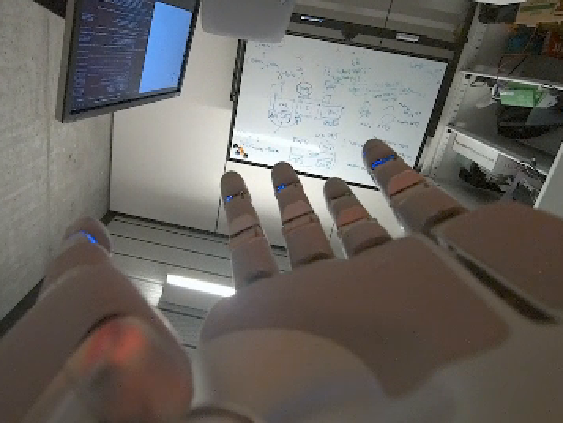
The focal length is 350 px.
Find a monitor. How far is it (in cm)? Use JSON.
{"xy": [120, 21], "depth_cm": 84.5}
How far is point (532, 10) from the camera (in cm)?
152.4
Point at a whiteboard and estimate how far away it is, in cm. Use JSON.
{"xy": [339, 109], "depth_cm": 212.3}
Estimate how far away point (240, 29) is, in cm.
171.7
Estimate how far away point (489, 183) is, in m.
2.015
